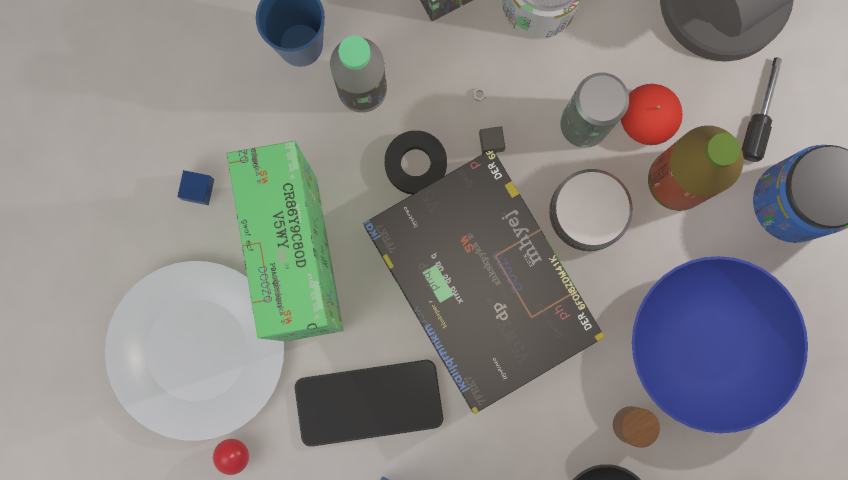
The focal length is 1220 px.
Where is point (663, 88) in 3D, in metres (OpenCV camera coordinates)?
(0.250, -0.158, 1.277)

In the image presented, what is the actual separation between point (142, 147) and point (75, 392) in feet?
0.89

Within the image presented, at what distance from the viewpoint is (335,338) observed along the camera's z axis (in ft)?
4.27

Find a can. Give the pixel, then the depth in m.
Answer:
[591, 210], 1.279 m

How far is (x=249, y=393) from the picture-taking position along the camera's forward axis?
50.53 inches

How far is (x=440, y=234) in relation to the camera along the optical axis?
124.3 cm

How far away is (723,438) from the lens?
4.238 ft

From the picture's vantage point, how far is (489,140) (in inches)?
51.06

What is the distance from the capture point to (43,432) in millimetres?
1290

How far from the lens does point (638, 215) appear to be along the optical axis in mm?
1314

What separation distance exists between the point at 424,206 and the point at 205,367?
0.953ft

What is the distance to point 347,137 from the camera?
4.334 ft

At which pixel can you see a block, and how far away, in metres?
[492, 139], 1.297 metres

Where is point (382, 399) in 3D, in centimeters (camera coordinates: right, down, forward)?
(-4.4, 16.8, 128.6)

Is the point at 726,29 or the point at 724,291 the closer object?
the point at 726,29

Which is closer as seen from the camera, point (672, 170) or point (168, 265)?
point (672, 170)

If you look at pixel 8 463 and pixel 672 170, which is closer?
pixel 672 170

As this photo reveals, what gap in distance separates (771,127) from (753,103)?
36 millimetres

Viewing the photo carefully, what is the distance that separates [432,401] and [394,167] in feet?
0.82
